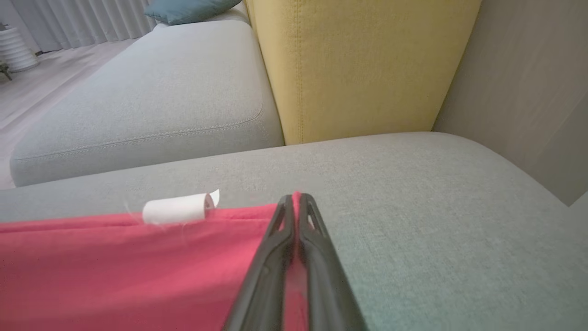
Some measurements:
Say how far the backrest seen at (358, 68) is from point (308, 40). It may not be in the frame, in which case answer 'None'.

Close to 0.086 meters.

